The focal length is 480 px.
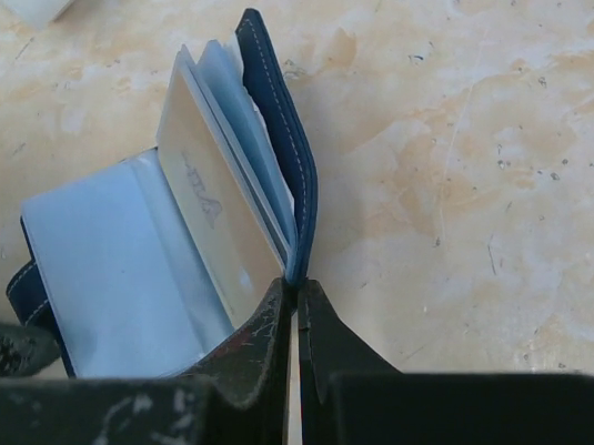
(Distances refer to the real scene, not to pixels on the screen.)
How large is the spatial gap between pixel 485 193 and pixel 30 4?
0.705 ft

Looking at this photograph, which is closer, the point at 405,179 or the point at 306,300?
the point at 306,300

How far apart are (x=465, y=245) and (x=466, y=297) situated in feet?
0.068

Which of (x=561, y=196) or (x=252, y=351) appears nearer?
(x=252, y=351)

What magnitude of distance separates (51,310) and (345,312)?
123mm

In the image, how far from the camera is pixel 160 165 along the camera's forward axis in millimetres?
213

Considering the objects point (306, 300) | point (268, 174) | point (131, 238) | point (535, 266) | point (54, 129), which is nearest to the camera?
point (306, 300)

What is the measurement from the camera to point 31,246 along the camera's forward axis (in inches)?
8.18

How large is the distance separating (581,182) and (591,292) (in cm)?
4.4

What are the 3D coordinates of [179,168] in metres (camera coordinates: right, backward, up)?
(-0.047, -0.194, 0.022)

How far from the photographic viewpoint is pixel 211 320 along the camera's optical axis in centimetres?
19.9

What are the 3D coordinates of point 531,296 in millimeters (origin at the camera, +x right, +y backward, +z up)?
(90, -181, -29)

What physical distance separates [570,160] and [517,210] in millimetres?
30

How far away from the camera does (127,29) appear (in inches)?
9.69

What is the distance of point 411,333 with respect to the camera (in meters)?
0.186

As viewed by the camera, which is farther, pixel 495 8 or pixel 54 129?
pixel 54 129

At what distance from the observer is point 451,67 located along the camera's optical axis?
209 mm

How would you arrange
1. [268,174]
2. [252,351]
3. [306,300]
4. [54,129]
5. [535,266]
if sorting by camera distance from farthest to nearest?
[54,129] > [535,266] > [268,174] > [306,300] > [252,351]

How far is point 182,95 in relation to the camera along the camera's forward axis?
17.6 centimetres

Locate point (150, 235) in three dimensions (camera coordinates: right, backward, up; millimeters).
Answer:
(-61, -204, -6)

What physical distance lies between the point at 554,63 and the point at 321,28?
0.105 meters

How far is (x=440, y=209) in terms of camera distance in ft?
0.641

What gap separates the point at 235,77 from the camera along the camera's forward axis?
172 millimetres
